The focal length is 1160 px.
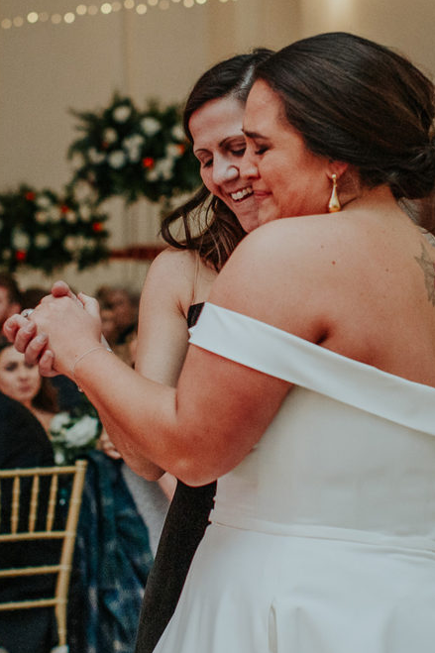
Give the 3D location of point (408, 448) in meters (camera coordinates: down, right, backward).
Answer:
(0.15, 0.24, -1.47)

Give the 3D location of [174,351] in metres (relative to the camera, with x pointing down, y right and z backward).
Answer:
(0.04, -0.07, -1.78)

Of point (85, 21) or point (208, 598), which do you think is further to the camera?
point (85, 21)

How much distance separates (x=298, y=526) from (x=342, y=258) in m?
0.35

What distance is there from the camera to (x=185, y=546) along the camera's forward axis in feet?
5.99

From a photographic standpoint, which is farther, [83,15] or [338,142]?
[83,15]

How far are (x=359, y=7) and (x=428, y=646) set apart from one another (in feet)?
26.4

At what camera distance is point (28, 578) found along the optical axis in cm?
361

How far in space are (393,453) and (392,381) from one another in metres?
0.11

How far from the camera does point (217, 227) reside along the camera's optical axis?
77.0 inches

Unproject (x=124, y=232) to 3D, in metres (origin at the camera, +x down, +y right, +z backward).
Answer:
(-0.78, -0.77, -9.58)

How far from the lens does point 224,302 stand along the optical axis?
140cm

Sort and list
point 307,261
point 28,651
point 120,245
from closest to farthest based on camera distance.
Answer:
point 307,261 < point 28,651 < point 120,245

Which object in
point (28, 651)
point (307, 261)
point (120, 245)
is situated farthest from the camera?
point (120, 245)

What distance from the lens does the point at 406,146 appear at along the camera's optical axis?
148cm

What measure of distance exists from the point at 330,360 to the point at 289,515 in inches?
8.7

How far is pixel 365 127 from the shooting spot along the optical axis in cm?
143

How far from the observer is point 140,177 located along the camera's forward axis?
22.9 feet

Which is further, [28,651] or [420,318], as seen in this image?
[28,651]

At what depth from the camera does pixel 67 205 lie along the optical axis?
24.1 feet

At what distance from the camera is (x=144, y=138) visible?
6.97 m

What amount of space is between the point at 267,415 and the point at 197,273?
52 centimetres

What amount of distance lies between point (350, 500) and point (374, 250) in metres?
0.32
